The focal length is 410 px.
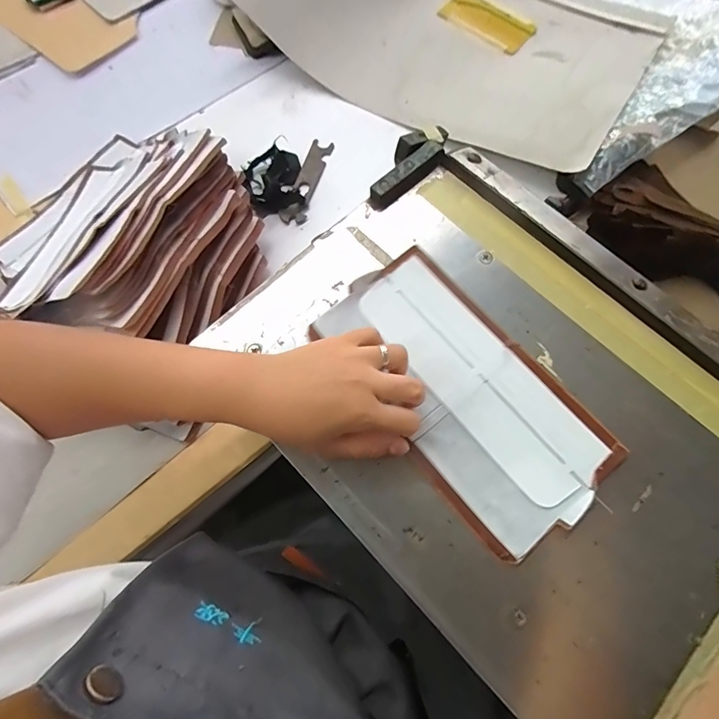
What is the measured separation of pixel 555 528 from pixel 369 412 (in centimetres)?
15.9

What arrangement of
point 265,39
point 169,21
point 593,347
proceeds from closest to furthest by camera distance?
point 593,347, point 265,39, point 169,21

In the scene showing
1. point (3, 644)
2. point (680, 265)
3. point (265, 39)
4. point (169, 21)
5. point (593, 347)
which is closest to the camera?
point (3, 644)

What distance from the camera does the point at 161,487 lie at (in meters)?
0.421

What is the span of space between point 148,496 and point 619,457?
0.427 metres

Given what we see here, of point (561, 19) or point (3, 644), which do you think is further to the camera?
point (561, 19)

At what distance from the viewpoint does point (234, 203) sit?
1.493 ft

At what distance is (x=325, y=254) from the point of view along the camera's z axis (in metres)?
0.358

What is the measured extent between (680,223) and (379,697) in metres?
0.574

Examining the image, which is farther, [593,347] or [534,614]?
[593,347]

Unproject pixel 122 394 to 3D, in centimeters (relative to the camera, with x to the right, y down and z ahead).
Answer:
(-15.7, 2.3, 27.1)

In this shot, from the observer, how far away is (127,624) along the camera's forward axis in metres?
0.183

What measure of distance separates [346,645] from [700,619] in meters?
0.262

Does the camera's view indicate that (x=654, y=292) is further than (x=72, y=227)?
No

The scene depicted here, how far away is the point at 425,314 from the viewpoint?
341mm

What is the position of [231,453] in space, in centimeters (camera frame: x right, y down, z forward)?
(-13.3, 9.7, 42.6)

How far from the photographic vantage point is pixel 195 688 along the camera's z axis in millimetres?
173

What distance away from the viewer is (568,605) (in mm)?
274

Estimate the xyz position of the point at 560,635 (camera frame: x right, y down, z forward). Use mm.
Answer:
(131, 180, 268)

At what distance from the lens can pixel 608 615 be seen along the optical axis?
0.273m

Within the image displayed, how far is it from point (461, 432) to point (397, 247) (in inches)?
6.62

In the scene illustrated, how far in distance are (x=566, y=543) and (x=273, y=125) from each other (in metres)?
0.595

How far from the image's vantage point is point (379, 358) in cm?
27.5
